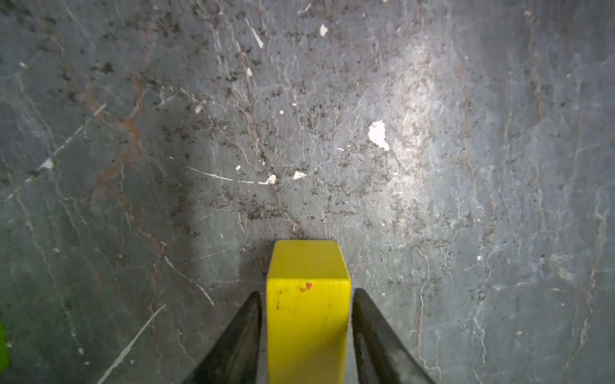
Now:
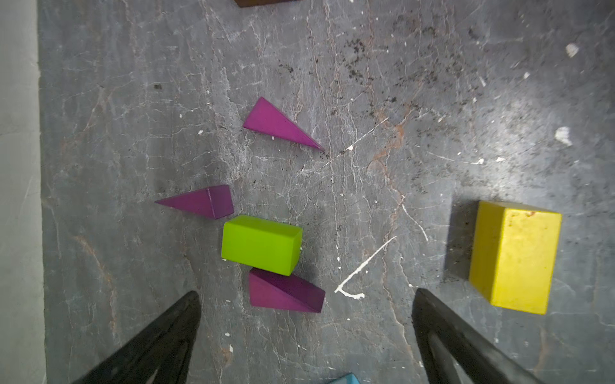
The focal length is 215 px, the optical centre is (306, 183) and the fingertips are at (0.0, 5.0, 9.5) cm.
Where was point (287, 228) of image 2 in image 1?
out of view
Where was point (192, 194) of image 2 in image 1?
out of view
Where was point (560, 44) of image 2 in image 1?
out of view
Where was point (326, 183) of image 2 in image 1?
[21, 232]
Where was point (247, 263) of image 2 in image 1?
out of view
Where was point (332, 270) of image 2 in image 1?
[75, 369]
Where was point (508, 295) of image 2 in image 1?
out of view
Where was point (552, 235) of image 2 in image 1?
[339, 315]
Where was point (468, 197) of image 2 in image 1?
[260, 236]
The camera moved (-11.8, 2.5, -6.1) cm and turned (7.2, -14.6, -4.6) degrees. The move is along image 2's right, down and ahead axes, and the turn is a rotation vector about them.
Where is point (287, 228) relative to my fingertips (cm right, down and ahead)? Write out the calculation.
Match in image 1: out of view, so can't triangulate
Depth by eye: about 18.3 cm
Right of the camera: about -1.6 cm
Down from the camera: about 3.6 cm
From the fingertips = (right, down, depth) - fingertips = (-1.6, 3.6, 18.3) - (0.0, 5.0, 9.5) = (-1.6, -1.4, 8.8) cm
If I closed now, would that point be between the fingertips? no
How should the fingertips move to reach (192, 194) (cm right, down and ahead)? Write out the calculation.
Match in image 1: out of view, so can't triangulate
Depth by eye: about 17.8 cm
Right of the camera = (x - centre x) * depth / focal length = (192 - 306) * 17.8 / 215 = -9.4 cm
Down from the camera = (y - centre y) * depth / focal length = (194 - 183) * 17.8 / 215 = 0.9 cm
From the fingertips = (right, down, depth) - fingertips = (-9.4, 0.9, 17.8) - (0.0, 5.0, 9.5) = (-9.4, -4.1, 8.3) cm
If I closed now, would that point be between the fingertips? no
